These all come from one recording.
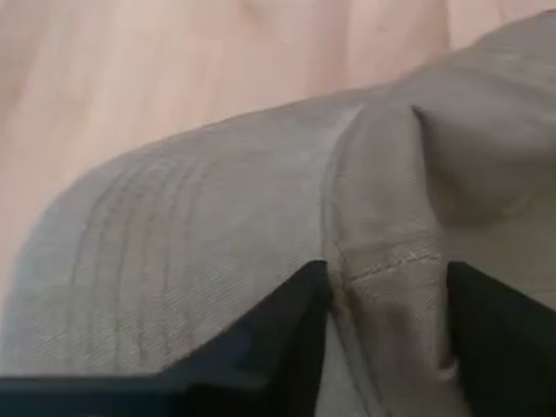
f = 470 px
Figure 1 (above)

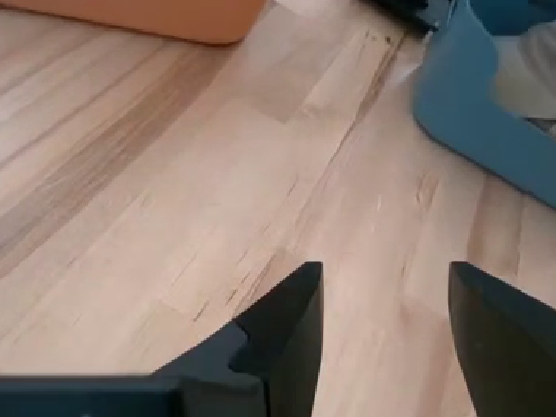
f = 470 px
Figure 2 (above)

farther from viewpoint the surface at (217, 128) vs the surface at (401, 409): the surface at (217, 128)
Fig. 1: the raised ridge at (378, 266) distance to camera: 0.094 metres
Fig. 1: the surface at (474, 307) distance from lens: 0.081 metres
